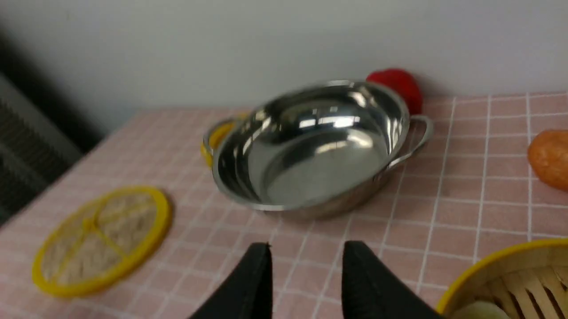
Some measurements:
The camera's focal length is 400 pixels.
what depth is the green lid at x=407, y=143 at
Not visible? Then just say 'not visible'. not visible
